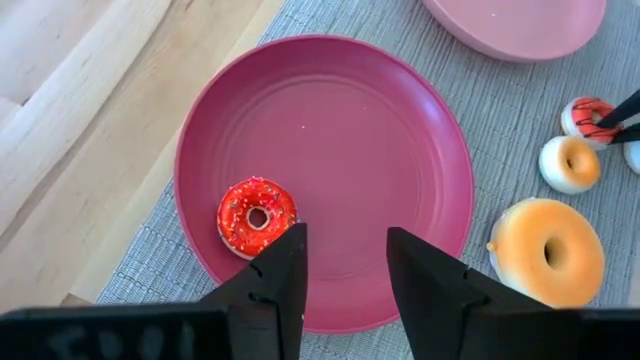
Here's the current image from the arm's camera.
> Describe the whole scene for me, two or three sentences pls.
A dark pink plate holding a small red donut with sprinkles sits on a grey woven mat, with a lighter pink dish partly in view at the top. More toy-like donuts lie on the mat to the right, where a second dark tool or gripper reaches in. The black gripper fingers are at the bottom, and a light wooden surface shows on the left.
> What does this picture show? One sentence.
A wrist camera view of black gripper fingers over a dark pink plate with a red sprinkled donut on it, with other donuts on the grey mat beside it.
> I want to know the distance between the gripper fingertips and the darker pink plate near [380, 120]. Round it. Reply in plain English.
0.17 m.
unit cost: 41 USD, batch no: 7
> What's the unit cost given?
The unit cost is 41 USD.
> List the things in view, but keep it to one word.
Donuts
